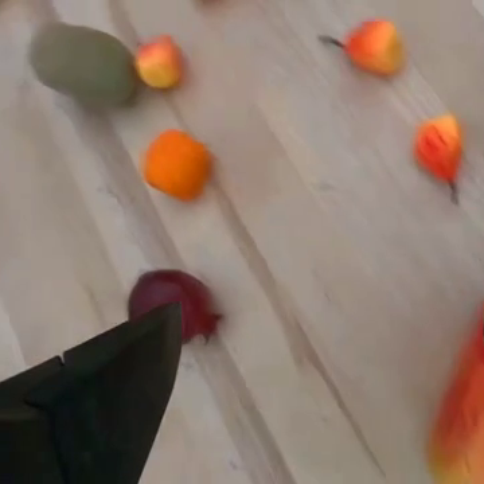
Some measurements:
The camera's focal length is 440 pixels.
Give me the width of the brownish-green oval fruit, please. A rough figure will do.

Approximately 0.05 m

